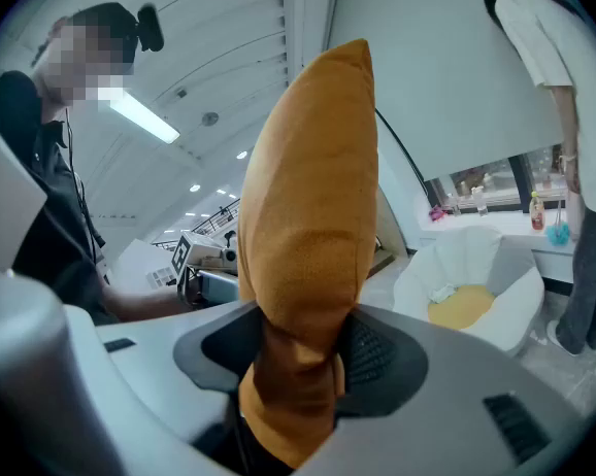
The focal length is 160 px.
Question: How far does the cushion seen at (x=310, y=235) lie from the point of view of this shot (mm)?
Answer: It's about 69 mm away.

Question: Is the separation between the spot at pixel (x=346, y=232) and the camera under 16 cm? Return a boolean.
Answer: true

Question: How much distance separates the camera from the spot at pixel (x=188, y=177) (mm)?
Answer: The depth is 2434 mm.

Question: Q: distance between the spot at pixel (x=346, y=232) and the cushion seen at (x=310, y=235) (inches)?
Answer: ~0.7 in

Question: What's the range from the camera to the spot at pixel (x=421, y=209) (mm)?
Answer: About 1324 mm.

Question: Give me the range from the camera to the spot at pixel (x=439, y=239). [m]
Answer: I'd estimate 0.872 m.

